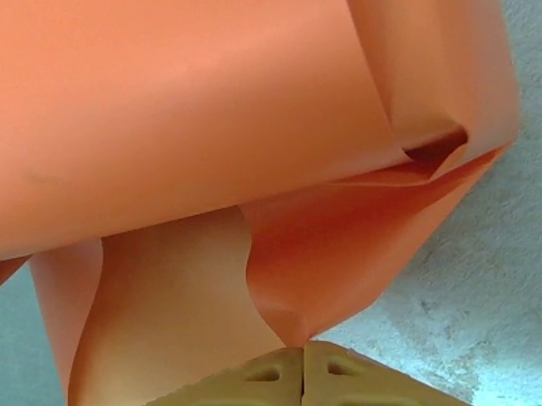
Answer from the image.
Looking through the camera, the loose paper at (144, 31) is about 0.064 metres away.
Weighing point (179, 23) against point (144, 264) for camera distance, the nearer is point (179, 23).
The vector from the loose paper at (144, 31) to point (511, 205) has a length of 0.084 metres.
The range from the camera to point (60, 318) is 0.136 metres.
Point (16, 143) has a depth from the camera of 0.072 metres.
